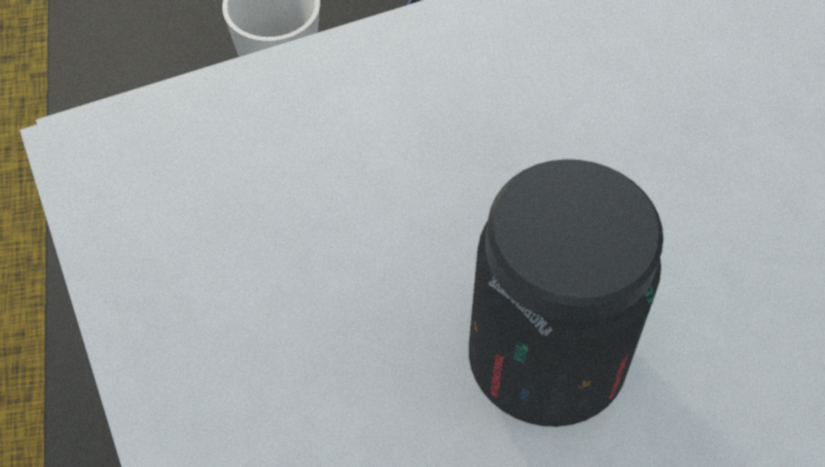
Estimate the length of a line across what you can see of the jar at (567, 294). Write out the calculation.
True size ≈ 6.1 cm
Edges: (475, 264), (645, 320)
Apparent size = √((645 − 475)² + (320 − 264)²) = 179 px
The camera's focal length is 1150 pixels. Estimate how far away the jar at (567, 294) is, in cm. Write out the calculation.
Depth = focal length × true size / apparent size = 1150 × 6.1 / 179 = 39.2 cm
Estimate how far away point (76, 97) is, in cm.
88.7
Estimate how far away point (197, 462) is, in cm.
44.2
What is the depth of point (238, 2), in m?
0.838
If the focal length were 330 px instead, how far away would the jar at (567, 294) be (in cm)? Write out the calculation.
Depth = focal length × true size / apparent size = 330 × 6.1 / 179 = 11.2 cm
